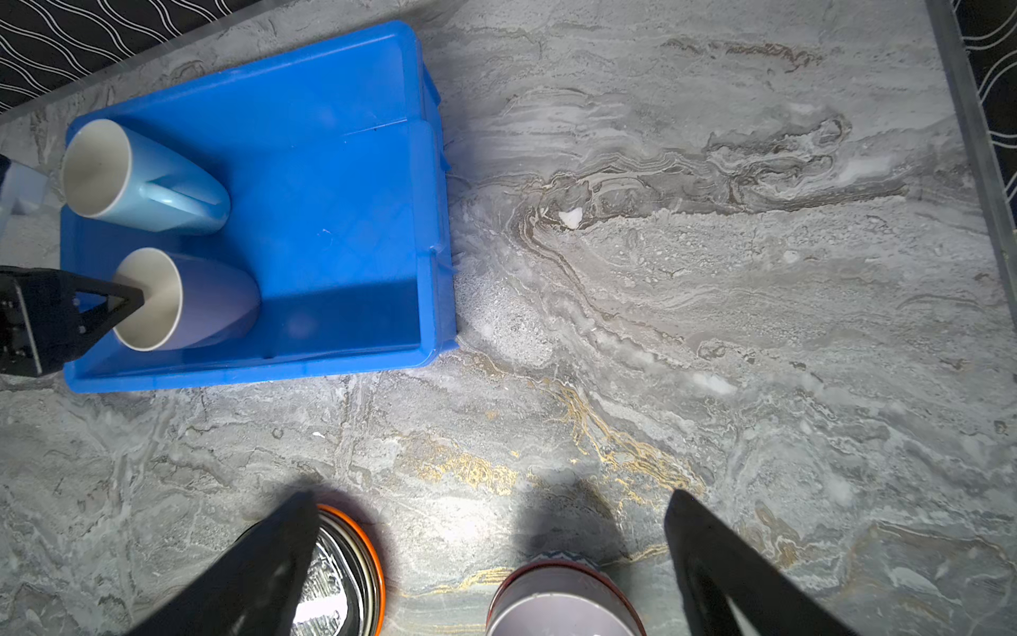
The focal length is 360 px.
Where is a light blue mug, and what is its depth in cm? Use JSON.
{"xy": [132, 184], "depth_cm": 30.5}
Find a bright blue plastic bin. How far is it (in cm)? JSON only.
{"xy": [312, 129], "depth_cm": 36.8}
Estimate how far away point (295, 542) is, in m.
0.084
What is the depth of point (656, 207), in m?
0.313
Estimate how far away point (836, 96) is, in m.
0.286
